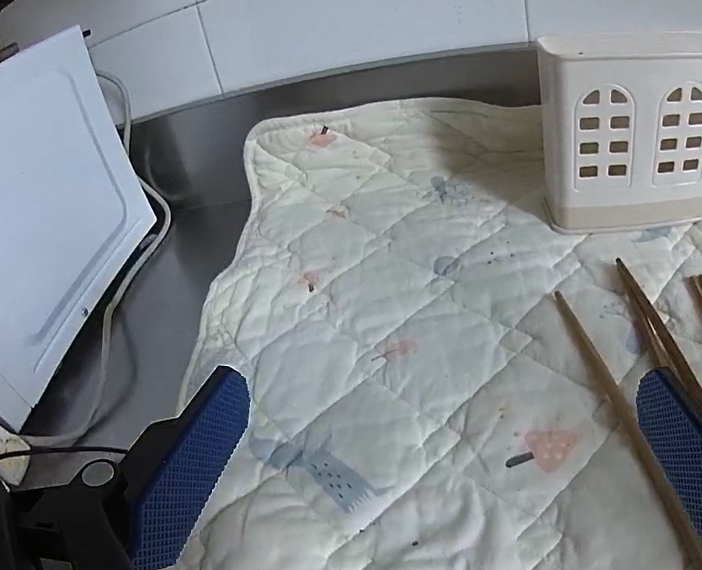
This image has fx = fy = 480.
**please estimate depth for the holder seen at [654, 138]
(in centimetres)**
around 27 centimetres

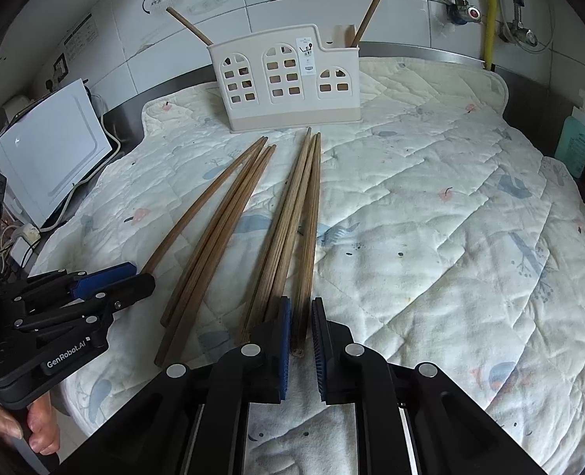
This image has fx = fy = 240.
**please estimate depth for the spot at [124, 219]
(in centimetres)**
around 23 centimetres

